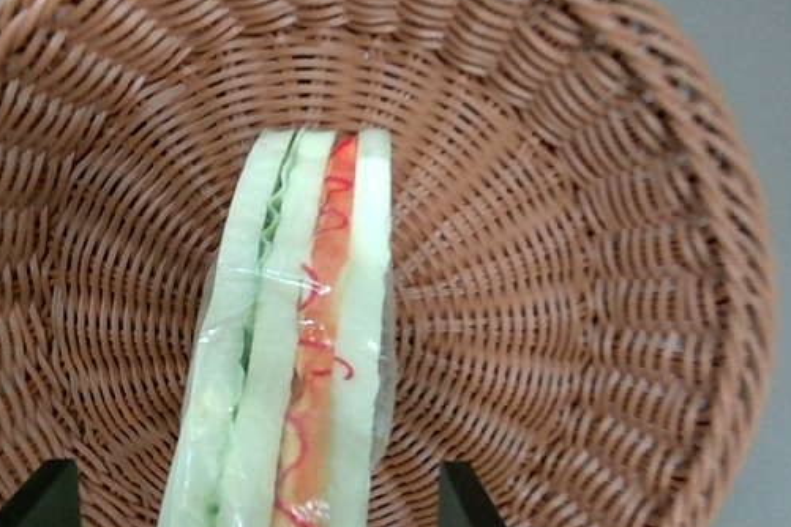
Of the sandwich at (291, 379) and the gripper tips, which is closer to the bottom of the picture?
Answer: The gripper tips
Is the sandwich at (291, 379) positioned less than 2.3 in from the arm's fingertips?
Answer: Yes
